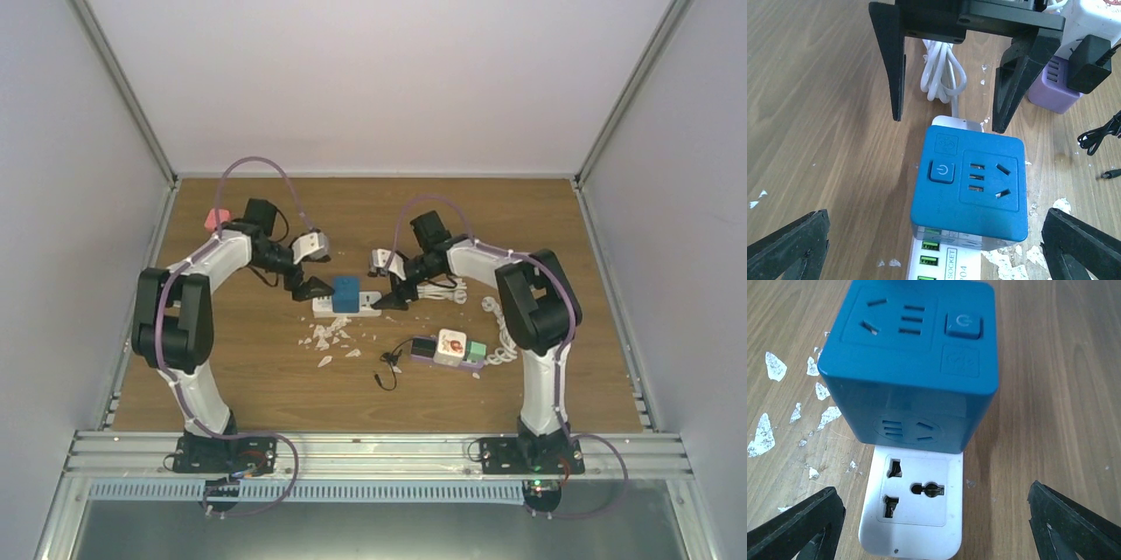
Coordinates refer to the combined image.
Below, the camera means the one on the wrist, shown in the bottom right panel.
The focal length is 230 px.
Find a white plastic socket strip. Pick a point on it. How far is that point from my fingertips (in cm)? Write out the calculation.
Where the fingertips would meet: pixel (936, 499), depth ≈ 9.6 cm
White plastic socket strip: pixel (913, 513), depth ≈ 11.0 cm
Ahead = object depth - fingertip depth = 11.0 - 9.6 = 1.4 cm
Right of the fingertips ≈ -1.1 cm
Down from the fingertips ≈ 1.2 cm
Total distance = √(ahead² + right² + down²) = √(1.4² + (-1.1)² + 1.2²) = 2.1 cm
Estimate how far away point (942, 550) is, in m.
0.103
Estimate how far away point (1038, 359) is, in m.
0.194
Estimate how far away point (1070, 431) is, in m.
0.163
